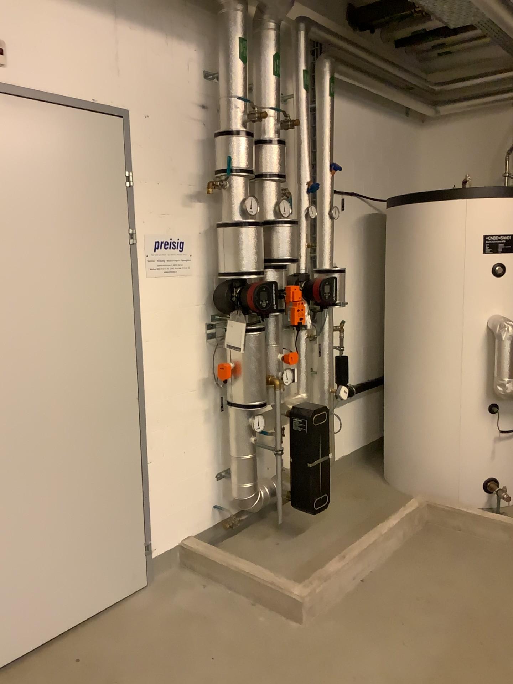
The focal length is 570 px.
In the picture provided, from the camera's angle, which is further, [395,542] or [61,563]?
[395,542]

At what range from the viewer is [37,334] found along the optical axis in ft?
7.40

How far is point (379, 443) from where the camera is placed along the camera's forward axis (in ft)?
14.2

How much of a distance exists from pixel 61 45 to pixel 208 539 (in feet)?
8.14

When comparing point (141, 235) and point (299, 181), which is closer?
point (141, 235)

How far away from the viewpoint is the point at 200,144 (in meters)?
2.89

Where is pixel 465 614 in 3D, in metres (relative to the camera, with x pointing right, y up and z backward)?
(0.92, -1.23, -2.51)

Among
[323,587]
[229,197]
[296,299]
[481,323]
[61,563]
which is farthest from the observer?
[481,323]

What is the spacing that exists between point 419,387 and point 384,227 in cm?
111

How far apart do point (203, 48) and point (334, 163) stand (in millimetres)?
1284

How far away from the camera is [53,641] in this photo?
94.4 inches

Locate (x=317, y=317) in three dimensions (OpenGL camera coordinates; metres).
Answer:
(0.37, 0.10, -3.36)

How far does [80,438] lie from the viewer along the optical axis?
2.45 metres

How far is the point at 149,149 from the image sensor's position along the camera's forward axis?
264cm

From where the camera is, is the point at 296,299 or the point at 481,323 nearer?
the point at 296,299

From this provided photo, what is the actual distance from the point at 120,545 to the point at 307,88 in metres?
2.62

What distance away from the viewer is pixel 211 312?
9.86 ft

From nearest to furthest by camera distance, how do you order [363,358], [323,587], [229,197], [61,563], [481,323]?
1. [61,563]
2. [323,587]
3. [229,197]
4. [481,323]
5. [363,358]

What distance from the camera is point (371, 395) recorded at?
433 centimetres

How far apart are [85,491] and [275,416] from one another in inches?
41.0

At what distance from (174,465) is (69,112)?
5.64 ft

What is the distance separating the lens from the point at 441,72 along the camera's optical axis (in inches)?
168

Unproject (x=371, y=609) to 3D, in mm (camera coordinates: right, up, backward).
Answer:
(520, -1231, -2553)
